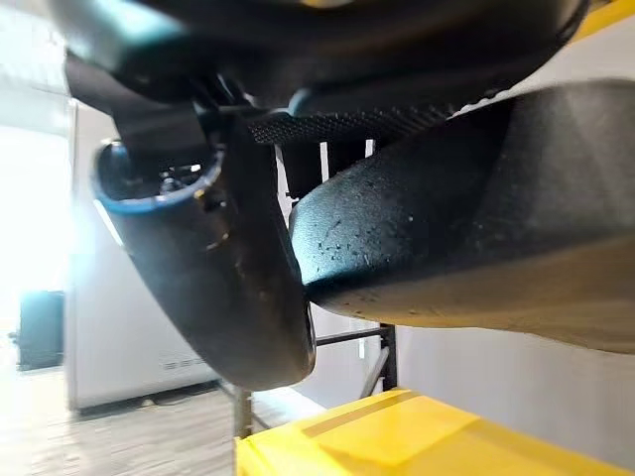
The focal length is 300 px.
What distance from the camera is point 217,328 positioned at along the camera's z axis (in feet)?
0.224

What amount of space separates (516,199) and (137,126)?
62 millimetres

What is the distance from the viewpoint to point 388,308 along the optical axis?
7.0 cm

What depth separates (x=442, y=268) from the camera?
0.179 ft

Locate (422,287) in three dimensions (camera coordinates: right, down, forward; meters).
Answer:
(0.021, 0.008, 0.059)

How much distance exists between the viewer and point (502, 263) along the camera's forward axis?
4.8 centimetres

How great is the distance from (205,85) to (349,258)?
0.044 metres

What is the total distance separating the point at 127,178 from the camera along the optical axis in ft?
0.173

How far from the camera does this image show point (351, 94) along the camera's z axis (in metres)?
0.054

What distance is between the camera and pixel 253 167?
0.189 feet

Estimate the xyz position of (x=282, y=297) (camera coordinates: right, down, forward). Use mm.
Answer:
(-8, 12, 70)

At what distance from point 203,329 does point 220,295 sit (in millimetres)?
12

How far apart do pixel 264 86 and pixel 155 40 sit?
1.7 centimetres

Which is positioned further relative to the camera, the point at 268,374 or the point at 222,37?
the point at 268,374

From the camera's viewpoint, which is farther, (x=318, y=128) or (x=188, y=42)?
(x=318, y=128)

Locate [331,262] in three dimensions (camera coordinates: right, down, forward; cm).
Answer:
(0.4, 0.4, 7.4)

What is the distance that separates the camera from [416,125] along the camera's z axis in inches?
2.61

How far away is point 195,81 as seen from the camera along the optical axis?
1.95 inches

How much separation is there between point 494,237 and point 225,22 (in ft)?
0.168

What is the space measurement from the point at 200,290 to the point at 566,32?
0.252ft
